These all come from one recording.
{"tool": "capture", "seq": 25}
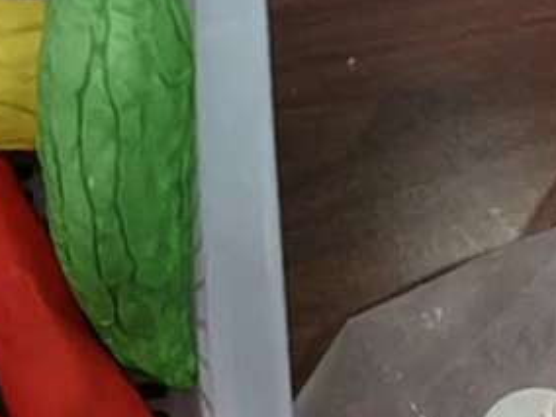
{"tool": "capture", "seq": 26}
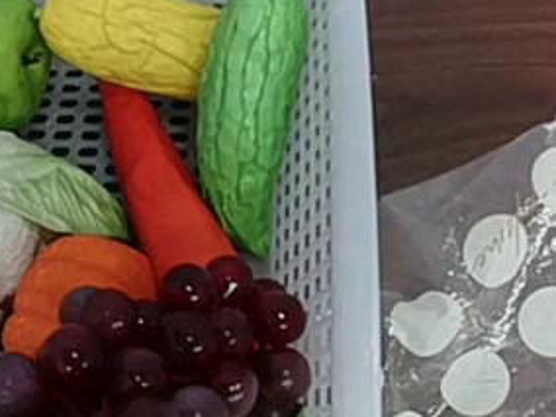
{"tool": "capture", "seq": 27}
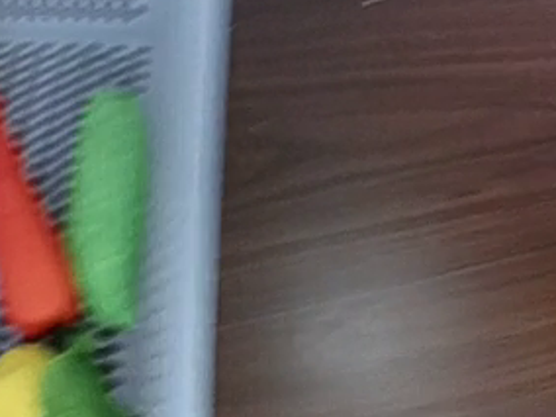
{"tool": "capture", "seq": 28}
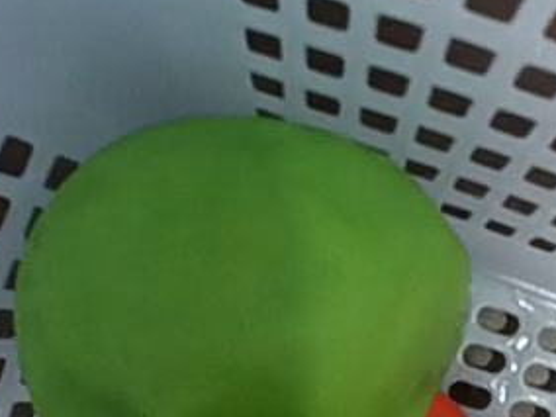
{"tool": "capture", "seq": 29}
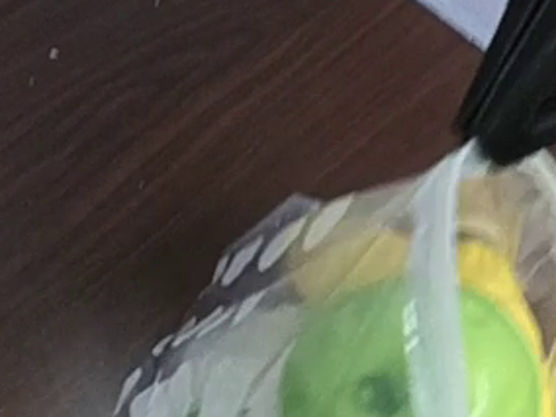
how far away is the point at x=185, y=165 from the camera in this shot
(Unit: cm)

Approximately 46.2 cm

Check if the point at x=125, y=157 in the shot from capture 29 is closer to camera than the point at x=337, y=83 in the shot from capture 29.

Yes

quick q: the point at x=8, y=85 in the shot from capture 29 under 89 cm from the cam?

Yes

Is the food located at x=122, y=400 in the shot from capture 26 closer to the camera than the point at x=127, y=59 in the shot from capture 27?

Yes

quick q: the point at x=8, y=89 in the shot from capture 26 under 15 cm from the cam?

No

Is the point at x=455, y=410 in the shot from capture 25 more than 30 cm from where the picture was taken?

No

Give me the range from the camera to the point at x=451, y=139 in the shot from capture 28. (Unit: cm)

Approximately 10.6 cm

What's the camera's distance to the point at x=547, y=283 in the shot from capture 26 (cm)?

Approximately 24.9 cm

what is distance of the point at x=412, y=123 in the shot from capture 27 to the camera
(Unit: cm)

Approximately 39.6 cm

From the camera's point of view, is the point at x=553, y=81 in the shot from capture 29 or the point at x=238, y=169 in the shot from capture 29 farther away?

The point at x=238, y=169 in the shot from capture 29

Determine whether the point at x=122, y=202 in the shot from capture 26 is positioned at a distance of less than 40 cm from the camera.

Yes

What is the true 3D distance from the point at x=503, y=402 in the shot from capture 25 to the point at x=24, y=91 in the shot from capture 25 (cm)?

Approximately 15.0 cm

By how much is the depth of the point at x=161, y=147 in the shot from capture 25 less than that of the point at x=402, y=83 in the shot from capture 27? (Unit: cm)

24.9 cm

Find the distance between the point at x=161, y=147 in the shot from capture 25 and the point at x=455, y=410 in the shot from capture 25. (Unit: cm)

Approximately 9.2 cm

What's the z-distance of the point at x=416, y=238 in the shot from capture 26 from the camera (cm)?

Approximately 26.9 cm

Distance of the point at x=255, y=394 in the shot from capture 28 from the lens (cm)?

Approximately 8.9 cm

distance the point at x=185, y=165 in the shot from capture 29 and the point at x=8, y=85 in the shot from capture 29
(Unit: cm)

Approximately 14.9 cm

